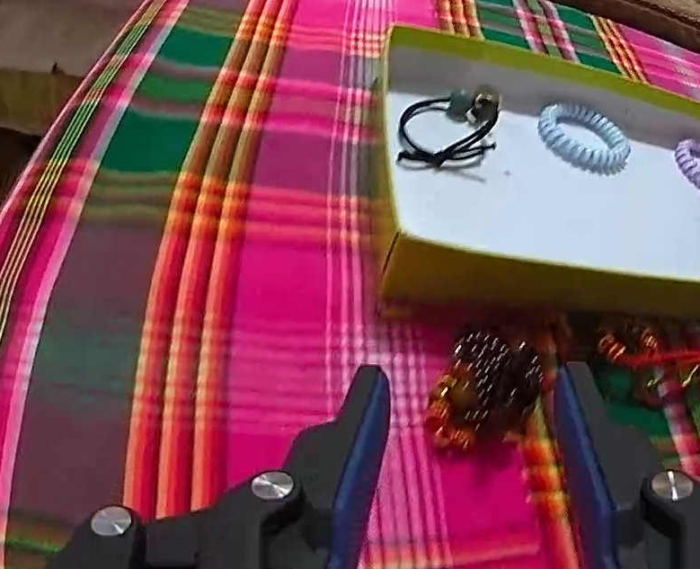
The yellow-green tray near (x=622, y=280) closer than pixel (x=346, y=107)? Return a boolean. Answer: True
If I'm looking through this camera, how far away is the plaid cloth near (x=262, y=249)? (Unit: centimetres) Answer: About 20.4 cm.
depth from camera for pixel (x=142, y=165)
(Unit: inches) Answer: About 8.5 in.
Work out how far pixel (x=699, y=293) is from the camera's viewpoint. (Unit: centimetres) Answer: About 19.4 cm.
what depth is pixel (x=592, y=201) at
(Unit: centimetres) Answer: About 25.3 cm.
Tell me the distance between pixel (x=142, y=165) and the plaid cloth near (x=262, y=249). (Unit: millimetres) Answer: About 66 mm.
